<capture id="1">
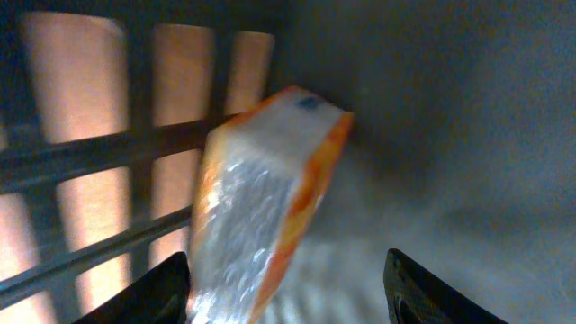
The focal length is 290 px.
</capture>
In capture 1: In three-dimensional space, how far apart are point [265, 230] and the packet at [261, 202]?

It comes to 0.8 centimeters.

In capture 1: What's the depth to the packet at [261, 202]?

7.2 centimeters or so.

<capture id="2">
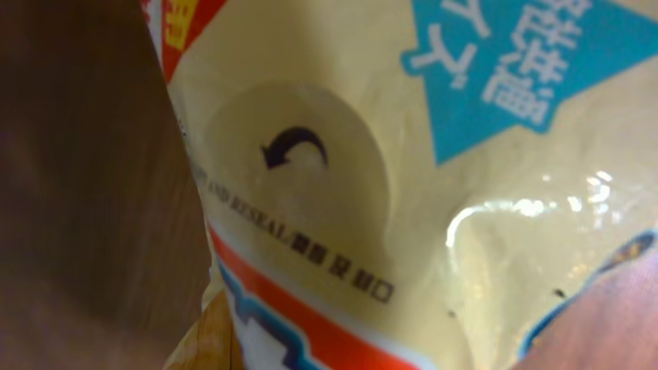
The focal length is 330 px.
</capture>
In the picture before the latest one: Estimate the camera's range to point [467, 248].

Roughly 9.4 centimeters from the viewpoint.

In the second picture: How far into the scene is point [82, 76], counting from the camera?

21.0 centimeters.

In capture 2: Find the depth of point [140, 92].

That's 21.2 centimeters.

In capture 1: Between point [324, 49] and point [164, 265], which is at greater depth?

It's point [324, 49].

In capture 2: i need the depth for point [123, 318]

That's 22.4 centimeters.

